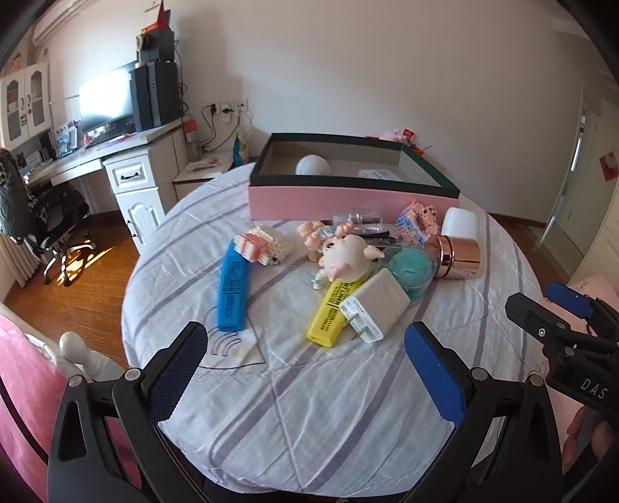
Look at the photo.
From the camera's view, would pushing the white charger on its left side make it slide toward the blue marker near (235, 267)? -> no
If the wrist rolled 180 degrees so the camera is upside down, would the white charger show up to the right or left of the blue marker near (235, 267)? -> left
